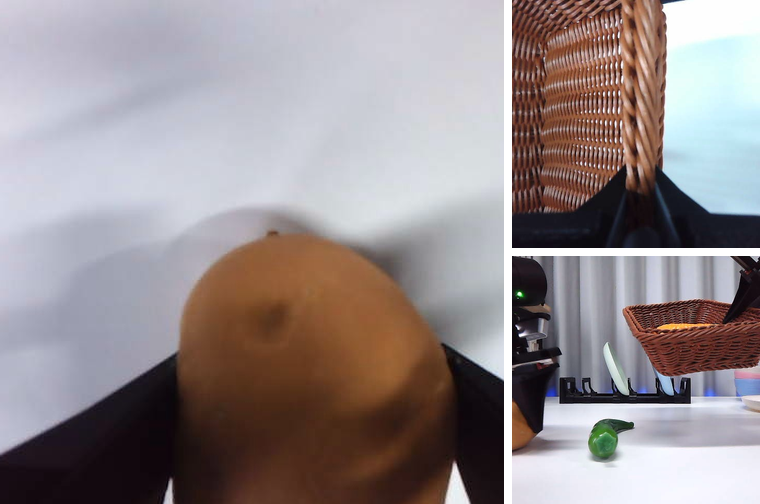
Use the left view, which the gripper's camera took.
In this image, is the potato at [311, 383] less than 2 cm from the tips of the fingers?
No
